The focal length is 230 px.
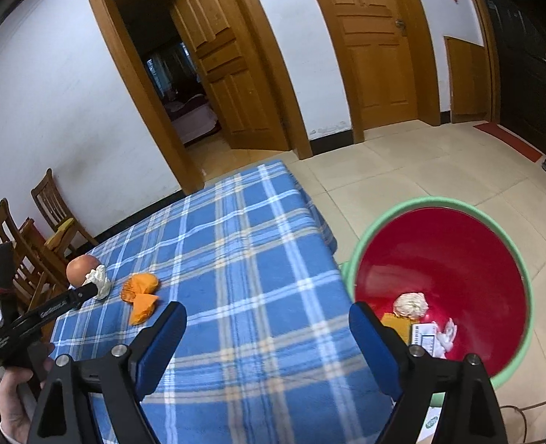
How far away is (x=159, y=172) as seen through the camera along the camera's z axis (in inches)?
58.66

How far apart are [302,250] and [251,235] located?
74mm

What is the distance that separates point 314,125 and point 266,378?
1595 mm

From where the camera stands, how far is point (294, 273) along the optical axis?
220 mm

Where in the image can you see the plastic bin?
(496, 379)

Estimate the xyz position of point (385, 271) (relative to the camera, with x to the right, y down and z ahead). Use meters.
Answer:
(0.170, 0.071, 0.311)

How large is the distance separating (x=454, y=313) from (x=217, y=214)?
45.3 cm

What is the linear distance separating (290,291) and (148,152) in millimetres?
1571

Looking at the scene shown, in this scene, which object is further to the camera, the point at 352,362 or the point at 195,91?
the point at 195,91

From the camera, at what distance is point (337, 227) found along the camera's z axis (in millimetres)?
1036

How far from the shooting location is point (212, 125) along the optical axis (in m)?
3.063

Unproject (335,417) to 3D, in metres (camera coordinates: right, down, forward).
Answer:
(0.046, 0.135, 0.112)

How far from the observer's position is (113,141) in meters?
1.254

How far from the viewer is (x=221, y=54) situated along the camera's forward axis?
4.808 feet

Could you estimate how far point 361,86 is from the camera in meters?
1.519

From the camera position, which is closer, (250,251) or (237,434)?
(237,434)

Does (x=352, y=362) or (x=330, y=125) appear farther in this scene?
(x=330, y=125)

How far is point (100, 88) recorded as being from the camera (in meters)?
0.999
